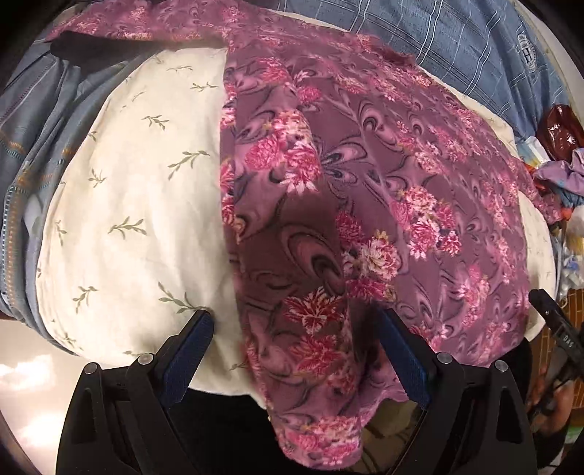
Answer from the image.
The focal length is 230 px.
how far away is the spot at (326,224) from the camera in this shot
(1) 39 mm
(2) 116 mm
(3) 22 mm
(4) 67 mm
-> (2)
Which of the spot at (236,57) and the spot at (152,279) is at the greater distance from the camera?
(1) the spot at (236,57)
(2) the spot at (152,279)
-> (1)
Which is farther from the spot the photo was taken from, the spot at (441,131) or the spot at (308,268)?
(1) the spot at (308,268)
(2) the spot at (441,131)
-> (2)
what depth is the spot at (146,348) at
(1) 185 mm
(2) 106 mm
-> (2)
the camera and the spot at (369,148) less than 90 mm apart?
(1) No
(2) Yes
-> (1)
Now find how far the spot at (152,279) is from the spot at (236,57).
(1) 117 mm
(2) 203 mm
-> (2)
